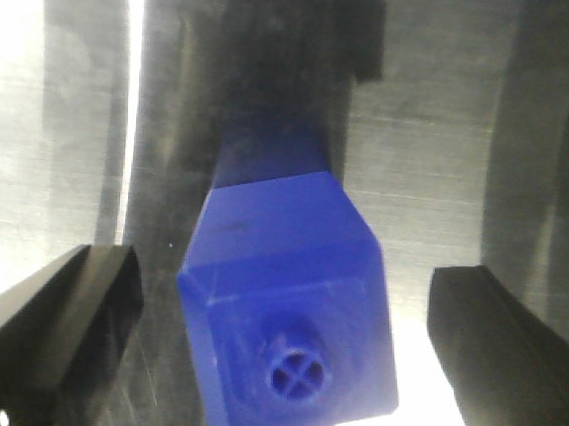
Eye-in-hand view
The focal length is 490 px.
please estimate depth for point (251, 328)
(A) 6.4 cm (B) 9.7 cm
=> B
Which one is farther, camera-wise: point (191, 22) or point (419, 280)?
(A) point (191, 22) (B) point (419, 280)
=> B
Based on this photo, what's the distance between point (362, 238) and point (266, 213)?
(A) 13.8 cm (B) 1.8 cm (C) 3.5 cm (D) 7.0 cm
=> C
